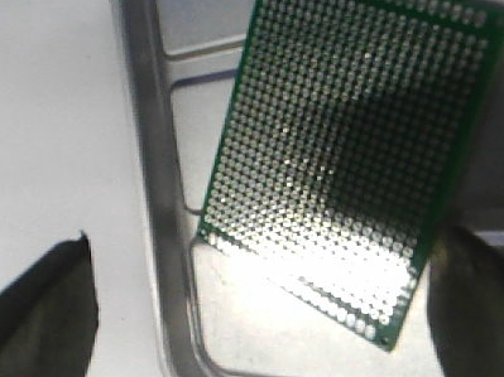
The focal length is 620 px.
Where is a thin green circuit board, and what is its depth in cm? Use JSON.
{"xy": [363, 80], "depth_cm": 14.1}
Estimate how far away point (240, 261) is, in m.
0.164
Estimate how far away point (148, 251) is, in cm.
17.7
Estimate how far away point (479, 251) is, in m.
0.101
